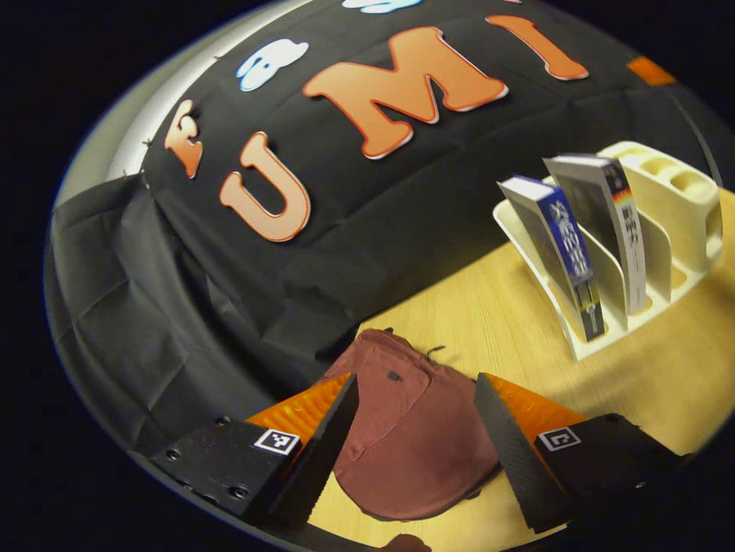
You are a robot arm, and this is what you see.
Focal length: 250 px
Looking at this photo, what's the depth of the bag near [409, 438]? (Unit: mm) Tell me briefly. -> Its depth is about 264 millimetres.
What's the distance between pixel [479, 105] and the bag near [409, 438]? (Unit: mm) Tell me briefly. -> Around 692 millimetres, point to point.
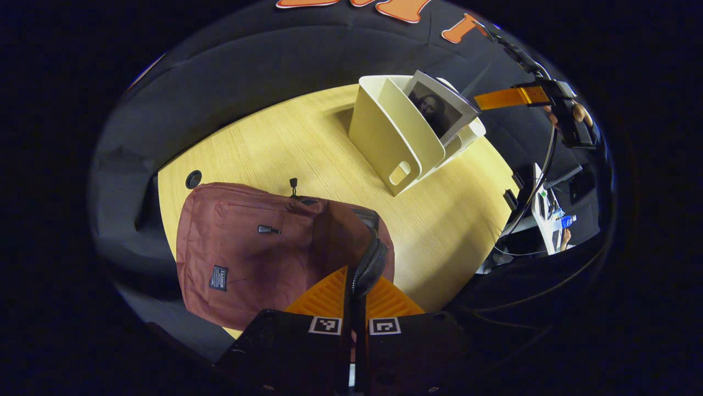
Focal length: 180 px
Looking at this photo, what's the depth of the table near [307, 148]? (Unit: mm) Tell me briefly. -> Its depth is about 411 millimetres.
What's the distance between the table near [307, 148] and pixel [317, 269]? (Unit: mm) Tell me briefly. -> Around 318 millimetres, point to point.
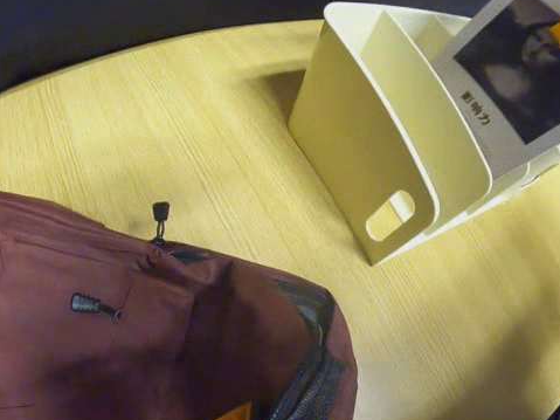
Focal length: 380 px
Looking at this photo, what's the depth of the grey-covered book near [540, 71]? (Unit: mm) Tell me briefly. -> Its depth is about 268 millimetres.
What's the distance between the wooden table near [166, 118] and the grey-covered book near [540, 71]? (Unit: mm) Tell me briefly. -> Around 419 millimetres, point to point.
